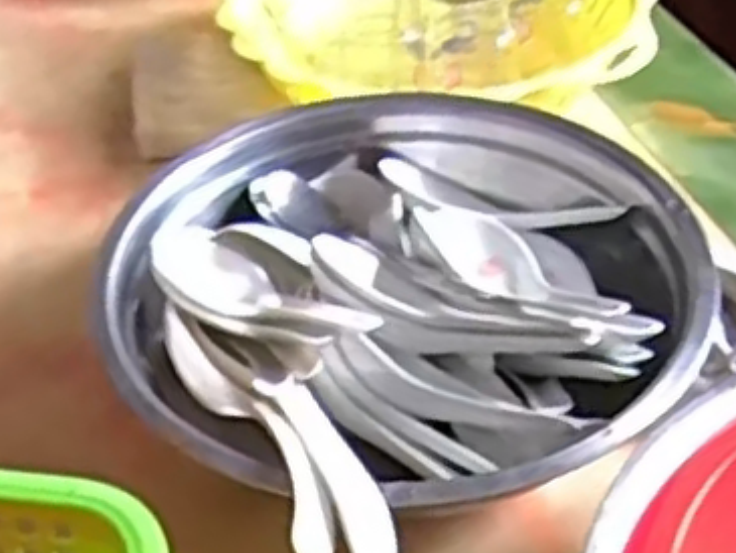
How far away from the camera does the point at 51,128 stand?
75.0cm

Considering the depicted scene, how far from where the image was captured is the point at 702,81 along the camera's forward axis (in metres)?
0.769

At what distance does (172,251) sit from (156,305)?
0.103 ft

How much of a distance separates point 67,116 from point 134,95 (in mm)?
45

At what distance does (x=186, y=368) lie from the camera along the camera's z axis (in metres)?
0.529

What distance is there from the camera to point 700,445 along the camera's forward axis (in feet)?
1.444

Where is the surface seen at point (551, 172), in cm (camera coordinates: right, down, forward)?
(9.0, -5.1, 60.3)

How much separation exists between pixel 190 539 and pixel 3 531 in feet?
0.290

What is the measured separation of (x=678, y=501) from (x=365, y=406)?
136 millimetres

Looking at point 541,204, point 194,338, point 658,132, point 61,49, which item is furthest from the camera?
point 61,49

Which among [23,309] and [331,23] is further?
[331,23]

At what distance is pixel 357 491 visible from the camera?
42.9 cm

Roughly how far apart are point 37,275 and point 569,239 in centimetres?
27.4

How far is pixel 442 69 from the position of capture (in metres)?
0.704

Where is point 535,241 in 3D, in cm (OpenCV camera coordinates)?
(8.0, -1.7, 58.9)

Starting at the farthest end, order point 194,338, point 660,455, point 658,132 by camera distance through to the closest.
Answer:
point 658,132, point 194,338, point 660,455

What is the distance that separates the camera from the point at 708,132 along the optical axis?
70.8cm

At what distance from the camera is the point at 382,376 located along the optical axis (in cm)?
50.2

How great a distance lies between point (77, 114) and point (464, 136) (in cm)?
26.5

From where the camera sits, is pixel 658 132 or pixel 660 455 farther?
pixel 658 132

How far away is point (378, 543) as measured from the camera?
16.15 inches

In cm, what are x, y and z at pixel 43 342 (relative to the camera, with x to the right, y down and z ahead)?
(-16.1, 3.2, 61.2)

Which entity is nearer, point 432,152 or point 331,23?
point 432,152
